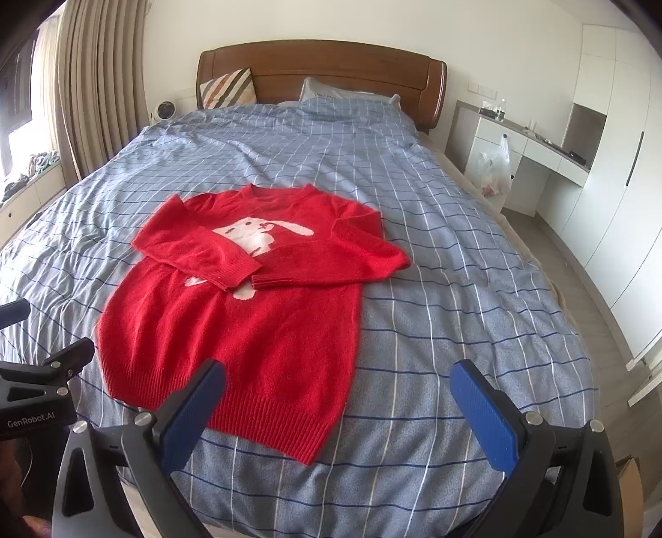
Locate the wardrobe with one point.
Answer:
[624, 161]

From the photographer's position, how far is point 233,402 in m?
0.215

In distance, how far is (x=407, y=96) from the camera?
1.483 m

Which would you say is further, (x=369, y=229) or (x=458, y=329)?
(x=369, y=229)

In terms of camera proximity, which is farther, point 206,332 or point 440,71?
point 440,71

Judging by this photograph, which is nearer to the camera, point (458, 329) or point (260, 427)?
point (260, 427)

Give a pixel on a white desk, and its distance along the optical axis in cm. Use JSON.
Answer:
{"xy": [543, 148], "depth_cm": 124.8}

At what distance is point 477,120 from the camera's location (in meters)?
1.279

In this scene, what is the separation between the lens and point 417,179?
0.673 metres

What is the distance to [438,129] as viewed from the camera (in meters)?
1.726

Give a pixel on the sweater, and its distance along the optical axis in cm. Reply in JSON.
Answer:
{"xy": [247, 325], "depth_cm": 26.8}

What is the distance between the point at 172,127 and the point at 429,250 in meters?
1.304

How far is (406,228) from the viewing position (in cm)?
47.6

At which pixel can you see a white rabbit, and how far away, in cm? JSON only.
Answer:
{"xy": [256, 232], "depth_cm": 42.2}

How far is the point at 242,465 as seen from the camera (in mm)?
193

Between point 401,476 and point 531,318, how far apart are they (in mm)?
295

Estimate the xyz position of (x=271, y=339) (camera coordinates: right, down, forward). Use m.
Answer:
(-0.061, 0.072, 0.261)

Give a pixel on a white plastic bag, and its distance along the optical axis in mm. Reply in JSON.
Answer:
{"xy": [494, 168], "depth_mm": 1379}

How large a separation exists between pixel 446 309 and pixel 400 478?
224mm

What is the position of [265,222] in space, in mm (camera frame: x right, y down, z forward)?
(-116, -82, 451)

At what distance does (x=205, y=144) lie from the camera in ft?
2.852

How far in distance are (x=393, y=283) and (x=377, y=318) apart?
0.074m

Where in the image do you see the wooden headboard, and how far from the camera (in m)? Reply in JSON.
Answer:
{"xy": [320, 72], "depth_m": 1.421}
